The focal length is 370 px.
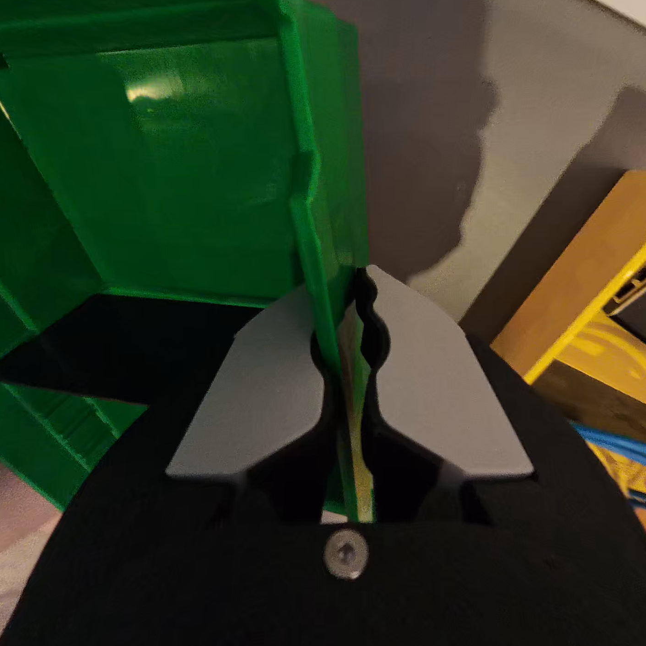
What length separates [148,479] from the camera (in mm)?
68

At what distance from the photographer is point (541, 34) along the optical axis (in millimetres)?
187

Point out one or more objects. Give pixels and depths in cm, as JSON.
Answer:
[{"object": "empty green plastic bin", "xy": [140, 160], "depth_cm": 18.7}, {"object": "grey tabletop", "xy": [436, 54], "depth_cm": 21.0}]

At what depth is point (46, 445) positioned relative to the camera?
257 millimetres

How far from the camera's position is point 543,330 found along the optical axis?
0.197m

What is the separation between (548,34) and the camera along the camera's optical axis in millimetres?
186

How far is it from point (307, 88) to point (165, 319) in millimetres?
170

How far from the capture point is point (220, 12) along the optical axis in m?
0.086

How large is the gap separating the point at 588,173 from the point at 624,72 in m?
0.054

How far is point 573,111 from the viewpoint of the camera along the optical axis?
19.9 cm

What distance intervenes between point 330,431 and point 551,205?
0.235 meters

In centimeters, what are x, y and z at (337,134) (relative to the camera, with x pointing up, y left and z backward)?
(5.0, -0.4, -9.3)

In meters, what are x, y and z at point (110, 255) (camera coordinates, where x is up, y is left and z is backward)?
(0.043, 0.127, -0.234)

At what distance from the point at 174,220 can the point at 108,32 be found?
0.297 ft

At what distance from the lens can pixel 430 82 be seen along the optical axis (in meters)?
0.218
